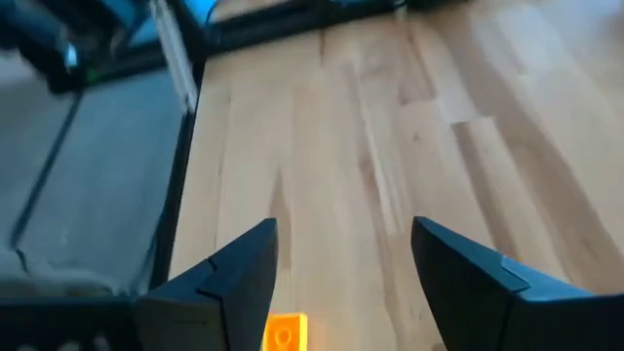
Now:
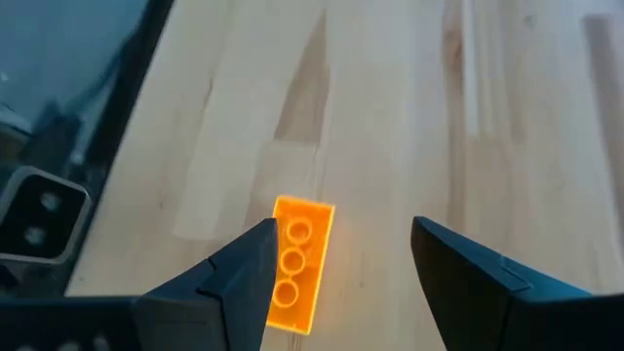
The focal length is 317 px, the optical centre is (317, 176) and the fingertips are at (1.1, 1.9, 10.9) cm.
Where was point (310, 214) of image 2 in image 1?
[288, 323]
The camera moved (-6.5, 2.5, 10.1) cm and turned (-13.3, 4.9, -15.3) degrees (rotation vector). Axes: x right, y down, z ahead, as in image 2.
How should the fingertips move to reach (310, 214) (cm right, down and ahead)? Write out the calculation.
Match in image 1: (288, 323)
Lens distortion: small
Corrected for the turn = (288, 323) rotated by (13.3, -4.9, 15.3) degrees = (237, 228)
Disparity in x = 237 − 310 = -73 px
Pixels from centre = 237 − 317 = -80 px
Depth = (focal length × move right − pixels from centre × move ahead) ÷ disparity = (317 × (-6.5) − (-80) × 10.1) ÷ (-73) = (-2060.5 − (-808)) ÷ (-73) = -1252.5 ÷ (-73) = 17.2 cm
Right of the camera = (x − centre x) × depth ÷ focal length = (310 − 317) × 17.2 ÷ 317 = -0.4 cm
Down from the camera = (y − centre y) × depth ÷ focal length = (214 − 176) × 17.2 ÷ 317 = 2.1 cm
From the fingertips = (right, down, depth) − fingertips = (-0.4, 2.1, 17.2) − (1.1, 1.9, 10.9) = (-1.5, 0.2, 6.3) cm
Between the fingers? no
